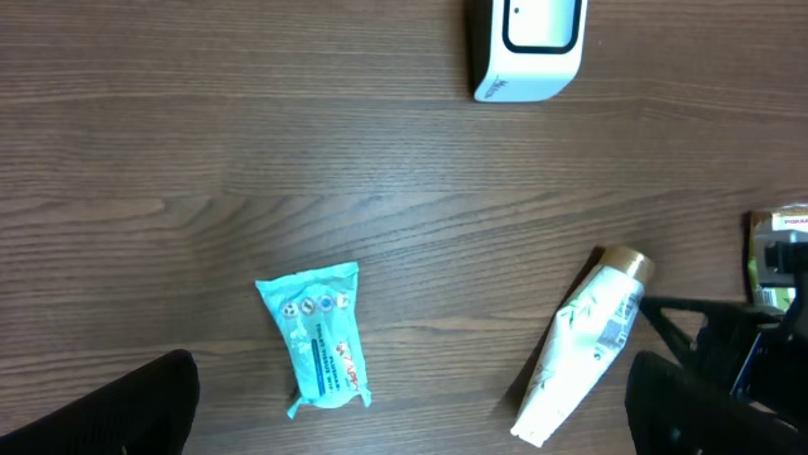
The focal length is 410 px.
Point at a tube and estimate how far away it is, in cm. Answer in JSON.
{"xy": [594, 321], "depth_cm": 38.9}
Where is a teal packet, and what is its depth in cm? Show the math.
Location: (309, 297)
Endpoints: (306, 272), (333, 407)
Apparent size = √((333 - 306)² + (407 - 272)²) = 138 px
True size ≈ 11.7 cm
Distance = focal length × true size / apparent size = 410 × 11.7 / 138 = 34.8 cm
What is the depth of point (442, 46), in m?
0.406
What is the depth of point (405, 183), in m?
0.393
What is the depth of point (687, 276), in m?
0.457
